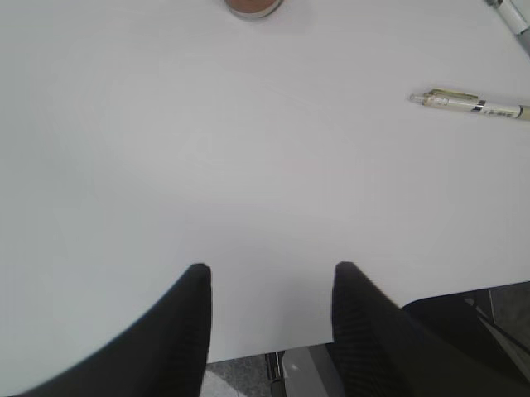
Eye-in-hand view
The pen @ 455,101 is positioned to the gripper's right.
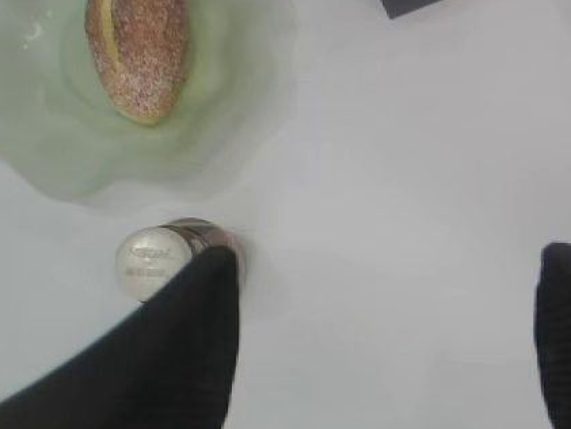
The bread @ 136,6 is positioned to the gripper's left.
